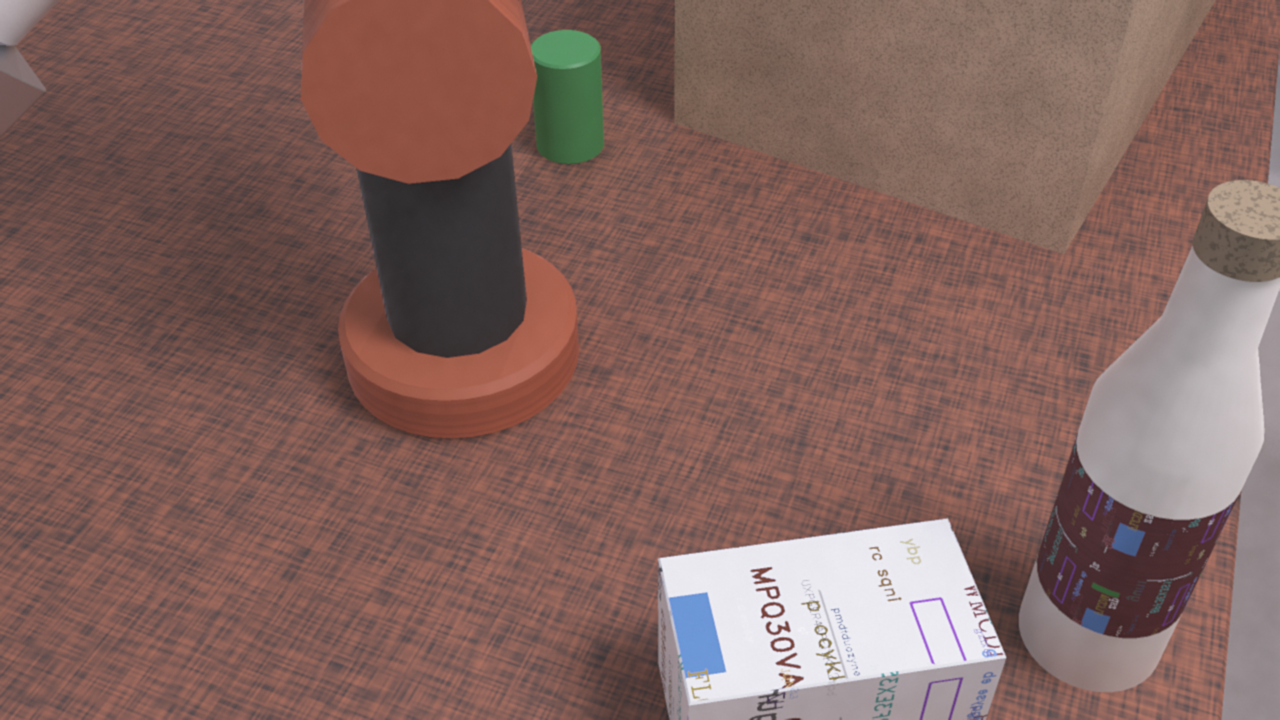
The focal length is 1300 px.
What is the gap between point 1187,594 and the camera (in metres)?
0.508

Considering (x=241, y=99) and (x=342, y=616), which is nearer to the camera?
(x=342, y=616)

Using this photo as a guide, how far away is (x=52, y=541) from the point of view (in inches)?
24.01

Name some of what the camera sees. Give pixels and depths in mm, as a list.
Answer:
- box (828, 630): 480 mm

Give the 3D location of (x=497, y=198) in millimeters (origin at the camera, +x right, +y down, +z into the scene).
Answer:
(-65, -74, 596)

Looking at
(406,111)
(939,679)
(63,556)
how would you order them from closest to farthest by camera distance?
(939,679), (406,111), (63,556)

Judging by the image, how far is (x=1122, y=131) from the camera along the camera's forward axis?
0.773m

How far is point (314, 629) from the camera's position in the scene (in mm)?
573

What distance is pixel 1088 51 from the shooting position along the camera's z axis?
2.182 ft

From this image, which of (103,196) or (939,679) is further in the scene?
(103,196)

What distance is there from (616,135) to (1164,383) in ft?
1.533

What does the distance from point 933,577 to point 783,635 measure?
0.211 feet

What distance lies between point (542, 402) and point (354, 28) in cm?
22.6

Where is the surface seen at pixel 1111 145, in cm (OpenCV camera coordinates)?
(27.3, -12.4, 75.4)

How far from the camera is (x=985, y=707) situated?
49.5 centimetres

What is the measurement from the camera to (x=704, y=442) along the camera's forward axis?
649 millimetres

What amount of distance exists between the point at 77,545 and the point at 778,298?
0.379 m

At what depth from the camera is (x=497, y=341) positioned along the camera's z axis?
649mm
